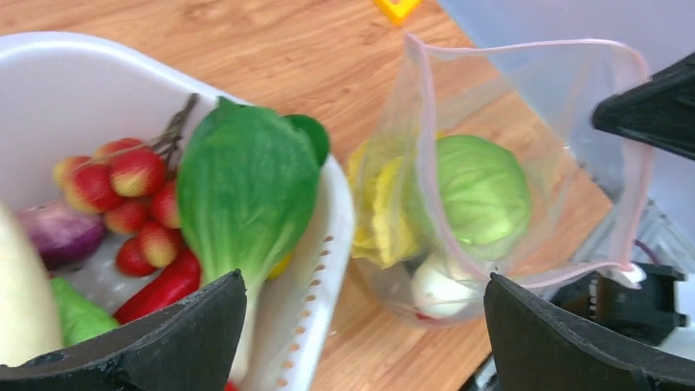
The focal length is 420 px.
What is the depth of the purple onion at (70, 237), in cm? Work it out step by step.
Physical size ≈ 5.2 cm
Endpoints: (50, 202), (83, 259)
Size in the image = √((83 − 50)² + (259 − 202)²) = 66 px
Depth = focal length × physical size / size in the image = 420 × 5.2 / 66 = 33.1 cm
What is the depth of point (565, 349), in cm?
9.0
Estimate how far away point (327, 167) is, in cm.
32.9
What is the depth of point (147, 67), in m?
0.31
